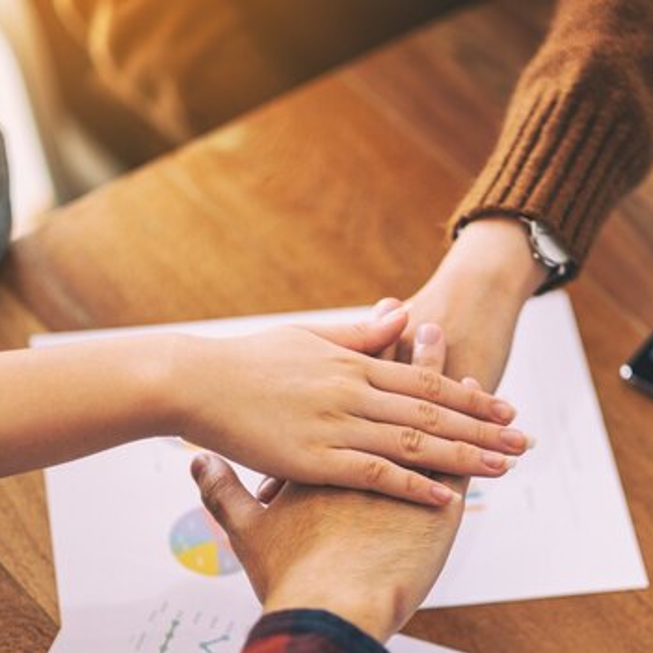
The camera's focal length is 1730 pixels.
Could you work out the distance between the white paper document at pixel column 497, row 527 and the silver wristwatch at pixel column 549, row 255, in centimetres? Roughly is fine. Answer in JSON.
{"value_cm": 15}

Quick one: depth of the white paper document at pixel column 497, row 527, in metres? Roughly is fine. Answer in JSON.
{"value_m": 0.85}

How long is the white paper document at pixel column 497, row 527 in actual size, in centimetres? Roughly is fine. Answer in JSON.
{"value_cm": 27}

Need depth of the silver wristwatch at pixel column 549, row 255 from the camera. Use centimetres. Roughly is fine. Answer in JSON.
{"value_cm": 89}

